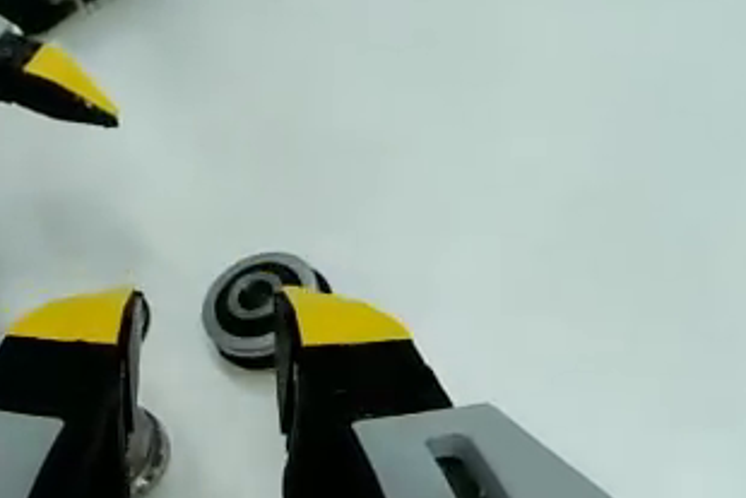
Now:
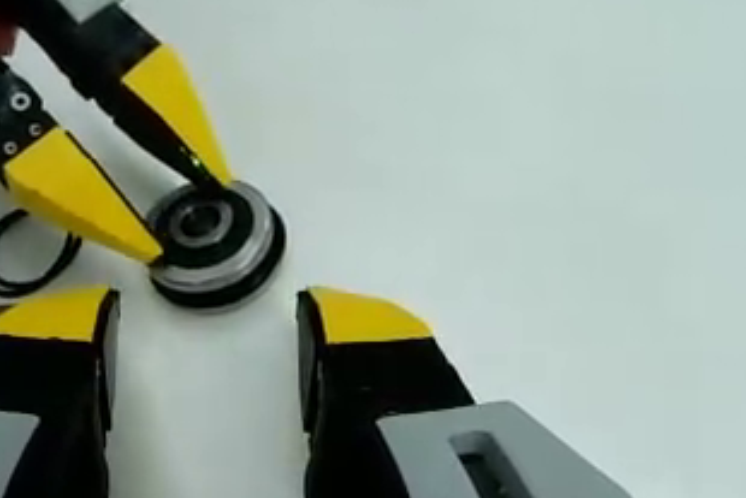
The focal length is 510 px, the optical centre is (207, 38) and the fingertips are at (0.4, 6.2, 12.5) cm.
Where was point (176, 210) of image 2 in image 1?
[233, 286]
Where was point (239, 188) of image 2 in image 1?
[284, 259]
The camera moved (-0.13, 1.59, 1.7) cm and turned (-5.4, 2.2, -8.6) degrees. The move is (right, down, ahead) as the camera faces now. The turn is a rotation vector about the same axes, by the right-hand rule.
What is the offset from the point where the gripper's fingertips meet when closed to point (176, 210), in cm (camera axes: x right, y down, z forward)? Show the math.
In image 1: (233, 286)
Lens distortion: too large to triangulate
Depth ≈ 15.0 cm
Right of the camera ≈ -0.9 cm
Down from the camera ≈ 5.3 cm
Offset = (right, down, depth) − fingertips = (-0.9, 5.3, 15.0) − (0.4, 6.2, 12.5) = (-1.3, -0.9, 2.5) cm
Between the fingers? no
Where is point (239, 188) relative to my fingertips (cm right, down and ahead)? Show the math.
In image 1: (284, 259)
Lens distortion: too large to triangulate
Depth ≈ 15.2 cm
Right of the camera = (x − centre x) × depth / focal length = (239 − 207) × 15.2 / 510 = 1.0 cm
Down from the camera = (y − centre y) × depth / focal length = (188 − 38) × 15.2 / 510 = 4.5 cm
Offset = (right, down, depth) − fingertips = (1.0, 4.5, 15.2) − (0.4, 6.2, 12.5) = (0.6, -1.7, 2.7) cm
Between the fingers? no
